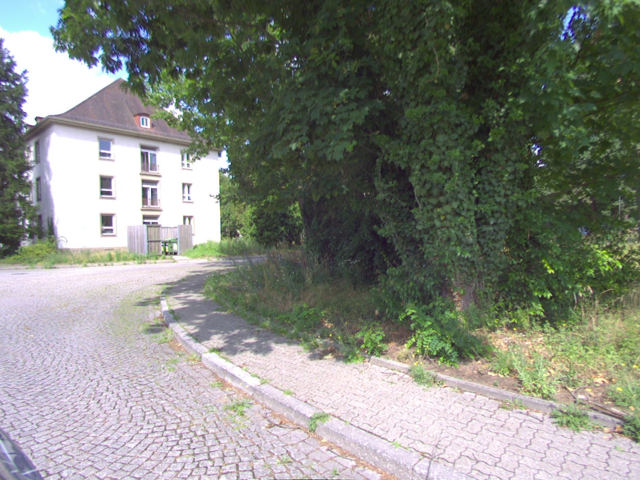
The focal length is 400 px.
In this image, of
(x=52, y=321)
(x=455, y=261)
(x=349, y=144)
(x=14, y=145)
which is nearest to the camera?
(x=349, y=144)

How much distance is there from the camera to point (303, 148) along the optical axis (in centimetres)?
525

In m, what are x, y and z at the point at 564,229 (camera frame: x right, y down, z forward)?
(3.67, -0.16, 6.05)

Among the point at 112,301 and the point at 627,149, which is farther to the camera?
the point at 112,301

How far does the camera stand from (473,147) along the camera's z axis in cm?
456

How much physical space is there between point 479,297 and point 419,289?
2.62 ft

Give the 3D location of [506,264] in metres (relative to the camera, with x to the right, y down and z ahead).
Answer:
(2.36, 0.30, 5.10)

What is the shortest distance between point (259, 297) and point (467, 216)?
463 centimetres

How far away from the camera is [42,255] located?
30204 millimetres

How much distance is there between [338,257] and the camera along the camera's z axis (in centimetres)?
1036

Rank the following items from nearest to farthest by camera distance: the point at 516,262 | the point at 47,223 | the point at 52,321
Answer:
the point at 516,262 < the point at 52,321 < the point at 47,223

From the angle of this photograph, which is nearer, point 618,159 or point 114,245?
point 618,159

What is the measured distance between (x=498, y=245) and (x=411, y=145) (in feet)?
5.59

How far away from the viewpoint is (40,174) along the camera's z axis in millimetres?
37523

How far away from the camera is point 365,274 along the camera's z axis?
9757 millimetres

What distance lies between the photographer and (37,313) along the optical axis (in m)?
8.78

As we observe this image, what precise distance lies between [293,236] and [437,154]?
33.3m

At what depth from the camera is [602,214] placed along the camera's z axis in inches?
265

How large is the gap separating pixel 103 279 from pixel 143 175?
83.8ft

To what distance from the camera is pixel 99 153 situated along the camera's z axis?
37.0 meters

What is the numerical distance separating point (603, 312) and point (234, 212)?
4446 cm

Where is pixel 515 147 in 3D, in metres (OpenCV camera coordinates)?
(2.34, -1.08, 4.79)

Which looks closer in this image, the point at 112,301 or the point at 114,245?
the point at 112,301
